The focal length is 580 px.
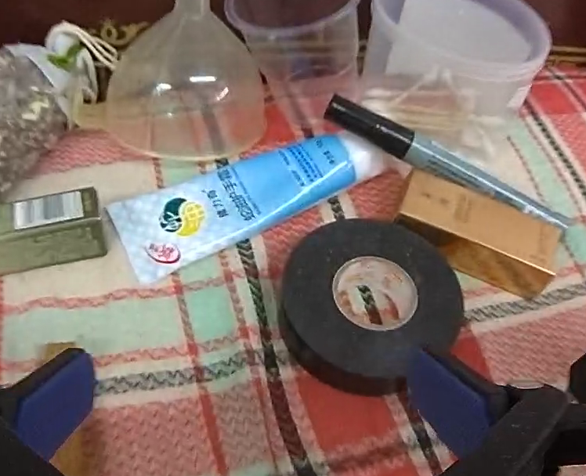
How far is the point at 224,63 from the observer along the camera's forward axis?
0.287m

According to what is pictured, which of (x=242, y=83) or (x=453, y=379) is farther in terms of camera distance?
(x=242, y=83)

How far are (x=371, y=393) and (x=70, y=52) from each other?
9.26 inches

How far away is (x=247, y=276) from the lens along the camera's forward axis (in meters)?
0.255

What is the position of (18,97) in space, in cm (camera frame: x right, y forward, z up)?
(-13.2, 25.5, 6.7)

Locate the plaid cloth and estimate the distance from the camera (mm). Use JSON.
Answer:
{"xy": [153, 333], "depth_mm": 233}

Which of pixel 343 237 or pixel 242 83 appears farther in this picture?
pixel 242 83

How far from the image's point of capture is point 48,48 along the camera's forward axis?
28.8 centimetres

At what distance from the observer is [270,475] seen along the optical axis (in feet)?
0.668

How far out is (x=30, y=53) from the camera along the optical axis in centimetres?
26.7

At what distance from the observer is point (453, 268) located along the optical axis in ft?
0.901

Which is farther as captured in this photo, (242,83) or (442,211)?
(242,83)

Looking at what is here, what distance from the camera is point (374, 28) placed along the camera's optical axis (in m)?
0.273

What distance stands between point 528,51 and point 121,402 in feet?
0.843

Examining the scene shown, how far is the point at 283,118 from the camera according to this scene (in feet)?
1.056

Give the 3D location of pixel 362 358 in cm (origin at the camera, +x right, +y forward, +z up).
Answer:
(2.7, 22.3, -4.7)

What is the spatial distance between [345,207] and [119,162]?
11.7 centimetres

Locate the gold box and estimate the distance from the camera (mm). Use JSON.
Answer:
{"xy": [482, 232], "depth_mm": 262}

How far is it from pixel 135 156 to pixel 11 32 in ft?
0.345
